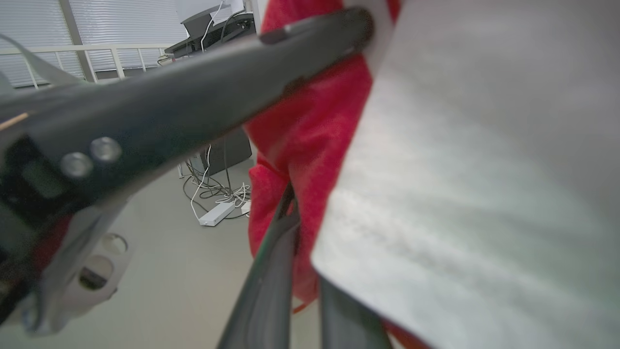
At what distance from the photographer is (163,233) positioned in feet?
3.992

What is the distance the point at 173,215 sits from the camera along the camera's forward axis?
1.374 metres

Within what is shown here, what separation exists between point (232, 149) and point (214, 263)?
139.1 cm

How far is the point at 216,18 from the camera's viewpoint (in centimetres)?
104.2

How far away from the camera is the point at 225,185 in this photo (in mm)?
1698

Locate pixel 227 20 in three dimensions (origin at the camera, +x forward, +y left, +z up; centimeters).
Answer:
(94.3, 32.1, 62.2)

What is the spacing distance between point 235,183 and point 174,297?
1012 mm

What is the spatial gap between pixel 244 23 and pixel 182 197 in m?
1.199

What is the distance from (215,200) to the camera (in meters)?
1.472

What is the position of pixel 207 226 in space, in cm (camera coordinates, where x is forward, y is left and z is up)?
(121.5, 51.3, -27.3)

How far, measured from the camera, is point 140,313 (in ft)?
2.499

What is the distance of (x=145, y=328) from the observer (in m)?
0.705

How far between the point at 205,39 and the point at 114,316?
1143 mm

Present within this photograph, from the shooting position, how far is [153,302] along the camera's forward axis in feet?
2.621

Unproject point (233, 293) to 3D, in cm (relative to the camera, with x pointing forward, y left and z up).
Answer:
(79.1, 24.6, -40.3)

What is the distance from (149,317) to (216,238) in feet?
1.328

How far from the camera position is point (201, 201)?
1.479 meters
